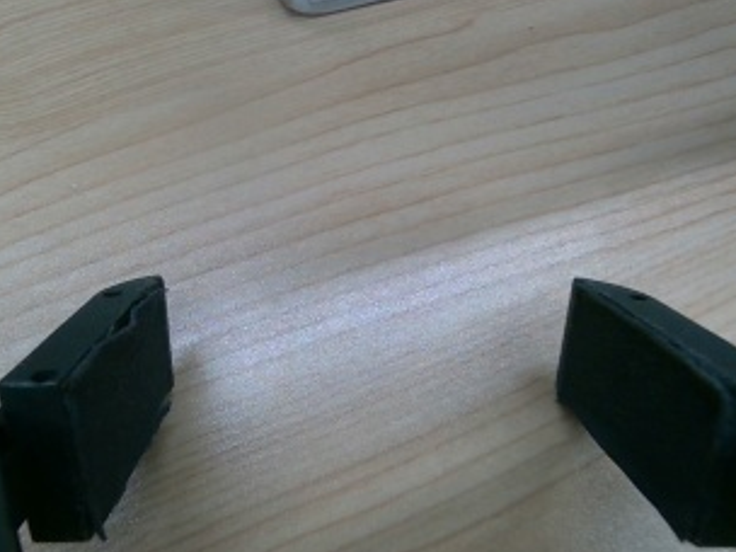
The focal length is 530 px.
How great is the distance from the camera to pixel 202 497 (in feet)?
0.30

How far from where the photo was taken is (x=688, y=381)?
0.224 ft

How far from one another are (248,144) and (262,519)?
0.09 metres

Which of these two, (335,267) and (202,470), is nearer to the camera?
(202,470)

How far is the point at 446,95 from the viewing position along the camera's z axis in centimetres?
14.6

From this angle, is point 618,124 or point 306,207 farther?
point 618,124

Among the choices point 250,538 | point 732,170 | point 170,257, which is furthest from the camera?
point 732,170

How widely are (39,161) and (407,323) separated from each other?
0.325 ft

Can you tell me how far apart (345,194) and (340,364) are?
0.04 meters

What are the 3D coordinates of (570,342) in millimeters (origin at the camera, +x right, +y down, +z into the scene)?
(33, 11, 91)

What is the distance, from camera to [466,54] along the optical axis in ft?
0.51

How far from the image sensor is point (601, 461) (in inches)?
4.04

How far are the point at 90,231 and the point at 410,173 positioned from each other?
7.8 cm

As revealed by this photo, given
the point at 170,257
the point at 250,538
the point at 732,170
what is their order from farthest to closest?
the point at 732,170, the point at 170,257, the point at 250,538

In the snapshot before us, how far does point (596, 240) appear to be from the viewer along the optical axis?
127 mm

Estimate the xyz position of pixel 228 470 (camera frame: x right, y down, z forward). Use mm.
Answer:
(-26, 36, 94)

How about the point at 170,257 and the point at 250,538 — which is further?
the point at 170,257

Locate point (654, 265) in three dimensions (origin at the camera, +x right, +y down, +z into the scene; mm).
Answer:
(64, -2, 125)

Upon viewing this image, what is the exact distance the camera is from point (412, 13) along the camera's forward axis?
0.533ft

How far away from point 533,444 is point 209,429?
62 mm

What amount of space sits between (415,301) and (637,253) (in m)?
0.05

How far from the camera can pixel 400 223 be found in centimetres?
12.4

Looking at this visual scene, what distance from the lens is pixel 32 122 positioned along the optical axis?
5.10 inches
